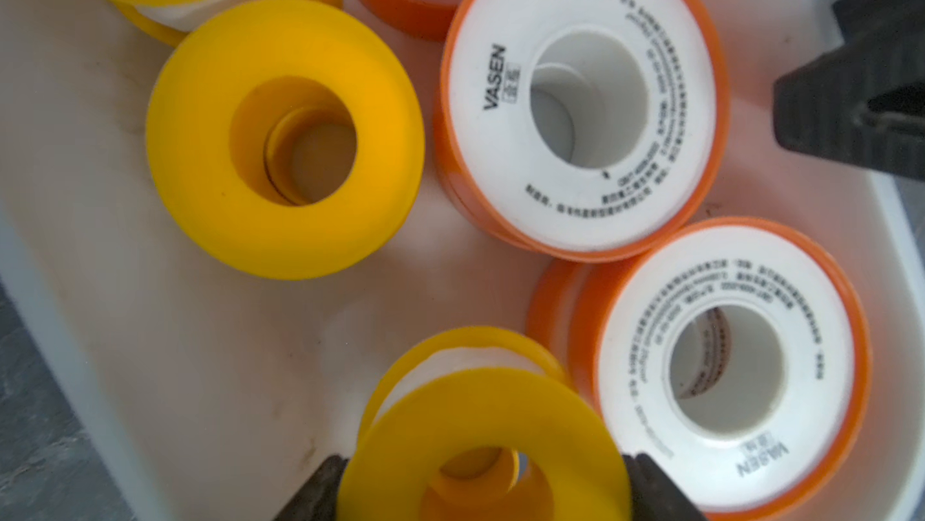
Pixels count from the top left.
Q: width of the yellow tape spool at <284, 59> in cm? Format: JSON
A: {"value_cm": 5.8}
